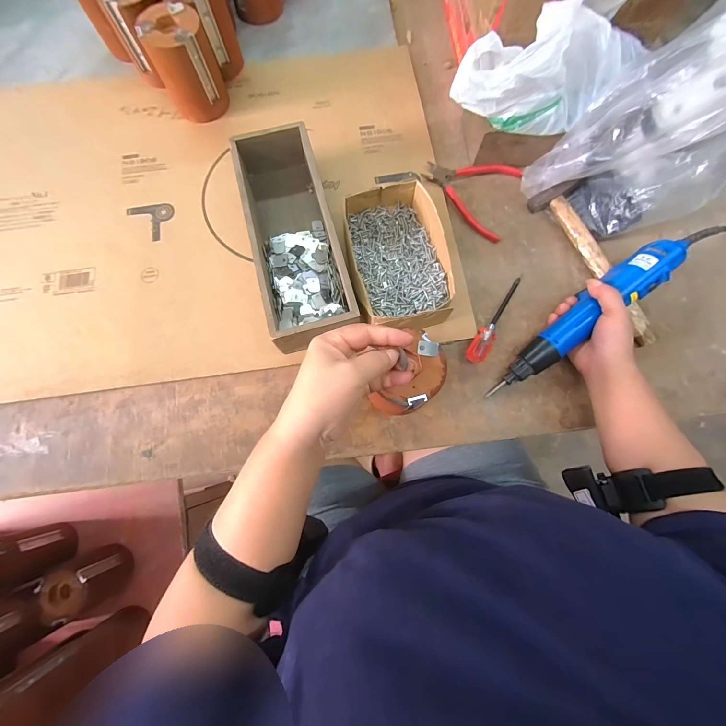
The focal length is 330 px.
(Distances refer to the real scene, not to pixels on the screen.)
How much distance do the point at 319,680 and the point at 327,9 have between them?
2.783 feet

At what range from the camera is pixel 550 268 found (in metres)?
0.449

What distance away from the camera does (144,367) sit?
403mm

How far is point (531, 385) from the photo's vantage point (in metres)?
0.412

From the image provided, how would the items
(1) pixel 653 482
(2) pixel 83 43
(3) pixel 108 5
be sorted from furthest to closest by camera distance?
(2) pixel 83 43, (3) pixel 108 5, (1) pixel 653 482

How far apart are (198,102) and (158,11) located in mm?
93

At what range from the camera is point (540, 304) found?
0.439 metres

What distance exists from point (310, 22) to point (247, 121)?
22.8cm

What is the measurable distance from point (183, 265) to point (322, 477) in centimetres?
34.2

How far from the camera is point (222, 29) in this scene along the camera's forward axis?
465mm

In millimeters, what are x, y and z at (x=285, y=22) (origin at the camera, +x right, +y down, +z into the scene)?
(-130, -571, 552)

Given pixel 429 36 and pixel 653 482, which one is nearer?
pixel 653 482

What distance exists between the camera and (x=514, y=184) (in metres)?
0.478

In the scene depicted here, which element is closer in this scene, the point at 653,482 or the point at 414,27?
the point at 653,482

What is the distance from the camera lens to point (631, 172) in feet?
1.391

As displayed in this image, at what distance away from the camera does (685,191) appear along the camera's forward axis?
0.387 meters

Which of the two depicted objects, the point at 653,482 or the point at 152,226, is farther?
the point at 152,226

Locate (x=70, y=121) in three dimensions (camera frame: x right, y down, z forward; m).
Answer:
(-0.437, -0.360, 0.491)

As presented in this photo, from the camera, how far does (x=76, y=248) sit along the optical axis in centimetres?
44.2

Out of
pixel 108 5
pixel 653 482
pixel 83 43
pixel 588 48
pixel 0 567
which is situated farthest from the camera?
pixel 83 43

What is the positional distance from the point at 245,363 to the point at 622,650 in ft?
1.272

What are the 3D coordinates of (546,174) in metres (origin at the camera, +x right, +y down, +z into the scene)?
(0.247, -0.254, 0.443)

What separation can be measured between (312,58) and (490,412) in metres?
0.617
